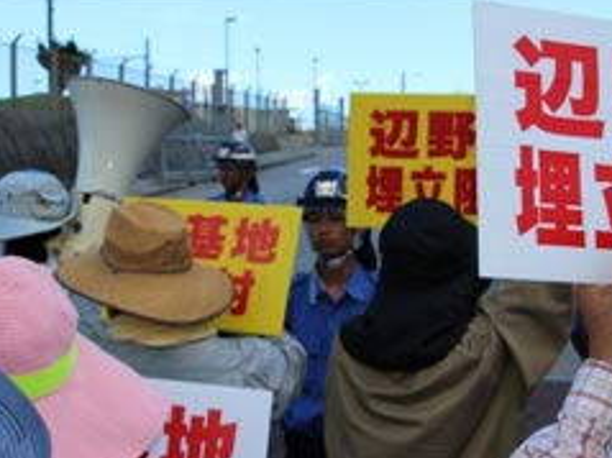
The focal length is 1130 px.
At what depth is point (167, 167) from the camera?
2581 cm

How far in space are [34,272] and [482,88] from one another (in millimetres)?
997

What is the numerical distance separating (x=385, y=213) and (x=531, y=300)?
158 centimetres

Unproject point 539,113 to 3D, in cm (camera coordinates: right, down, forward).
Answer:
(49, -25, 240)

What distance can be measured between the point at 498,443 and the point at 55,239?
2.50 metres

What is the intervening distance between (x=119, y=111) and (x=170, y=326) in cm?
263

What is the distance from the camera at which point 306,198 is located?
4536 millimetres

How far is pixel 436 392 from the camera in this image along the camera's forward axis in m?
2.72

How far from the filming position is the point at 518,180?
2.36 m

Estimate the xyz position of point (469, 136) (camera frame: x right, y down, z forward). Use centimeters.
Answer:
(65, -37, 449)

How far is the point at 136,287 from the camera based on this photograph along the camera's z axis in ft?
9.73

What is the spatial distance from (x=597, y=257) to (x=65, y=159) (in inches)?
783

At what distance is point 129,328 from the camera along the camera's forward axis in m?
2.95

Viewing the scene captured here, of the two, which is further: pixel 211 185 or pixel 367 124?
pixel 211 185

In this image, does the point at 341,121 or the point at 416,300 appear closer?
the point at 416,300

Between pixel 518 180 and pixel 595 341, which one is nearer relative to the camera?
pixel 595 341

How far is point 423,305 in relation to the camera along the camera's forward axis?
107 inches

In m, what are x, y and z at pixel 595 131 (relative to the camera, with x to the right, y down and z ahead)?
(0.63, -0.21, 2.46)

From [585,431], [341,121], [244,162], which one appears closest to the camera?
[585,431]

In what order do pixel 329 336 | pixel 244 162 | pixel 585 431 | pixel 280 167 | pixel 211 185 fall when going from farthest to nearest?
pixel 280 167, pixel 211 185, pixel 244 162, pixel 329 336, pixel 585 431

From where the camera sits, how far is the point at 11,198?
4405 millimetres

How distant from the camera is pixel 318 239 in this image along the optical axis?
14.1ft

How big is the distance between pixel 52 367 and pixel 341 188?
2829 millimetres
